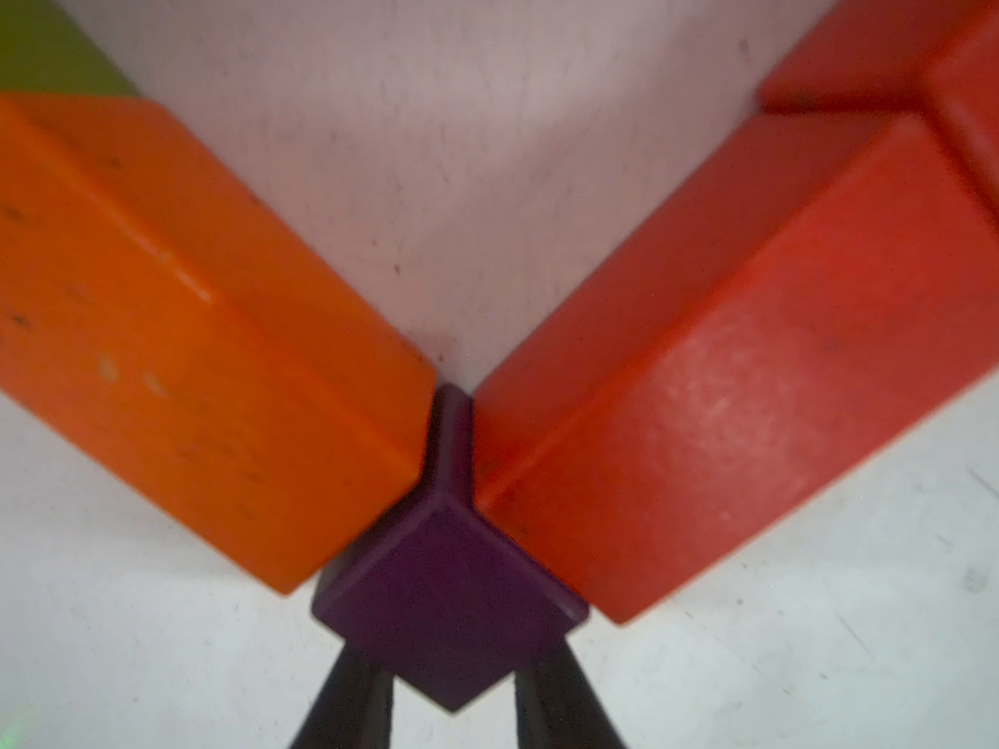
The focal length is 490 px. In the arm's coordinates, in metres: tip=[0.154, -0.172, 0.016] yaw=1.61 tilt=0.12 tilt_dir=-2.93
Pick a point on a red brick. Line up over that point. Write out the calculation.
Red brick: pixel (756, 374)
Going straight down, the gripper lands at: (450, 613)
Error right in the image: about 0.035 m
Error up in the image: about 0.058 m
Image right, in the arm's axes = (cos(yaw), sin(yaw)) = (cos(1.61), sin(1.61)) = (-0.039, 0.999)
Image up, in the arm's axes = (-sin(yaw), cos(yaw)) = (-0.999, -0.039)
Move = error right * image right + error up * image up = 0.035 * (-0.039, 0.999) + 0.058 * (-0.999, -0.039) = (-0.059, 0.033) m
Goal = tip + move = (0.154, -0.172) + (-0.059, 0.033) = (0.095, -0.139) m
Length of the move = sqrt((-0.059)^2 + 0.033^2) = 0.068 m
Already lined up (within 0.02 m)? 0.068 >= 0.02, so no
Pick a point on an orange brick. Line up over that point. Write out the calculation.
Orange brick: pixel (155, 329)
Going straight down, the gripper lands at: (450, 613)
Error right in the image: about -0.033 m
Error up in the image: about 0.062 m
Image right, in the arm's axes = (cos(yaw), sin(yaw)) = (cos(1.61), sin(1.61)) = (-0.039, 0.999)
Image up, in the arm's axes = (-sin(yaw), cos(yaw)) = (-0.999, -0.039)
Move = error right * image right + error up * image up = -0.033 * (-0.039, 0.999) + 0.062 * (-0.999, -0.039) = (-0.061, -0.035) m
Goal = tip + move = (0.154, -0.172) + (-0.061, -0.035) = (0.093, -0.207) m
Length of the move = sqrt((-0.061)^2 + (-0.035)^2) = 0.070 m
Already lined up (within 0.02 m)? 0.070 >= 0.02, so no
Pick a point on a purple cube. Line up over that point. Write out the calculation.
Purple cube: pixel (447, 604)
Going straight down, the gripper lands at: (450, 613)
Error right in the image: about 0.000 m
Error up in the image: about 0.026 m
Image right, in the arm's axes = (cos(yaw), sin(yaw)) = (cos(1.61), sin(1.61)) = (-0.039, 0.999)
Image up, in the arm's axes = (-sin(yaw), cos(yaw)) = (-0.999, -0.039)
Move = error right * image right + error up * image up = 0.000 * (-0.039, 0.999) + 0.026 * (-0.999, -0.039) = (-0.026, -0.001) m
Goal = tip + move = (0.154, -0.172) + (-0.026, -0.001) = (0.128, -0.173) m
Length of the move = sqrt((-0.026)^2 + (-0.001)^2) = 0.026 m
Already lined up (within 0.02 m)? 0.026 >= 0.02, so no
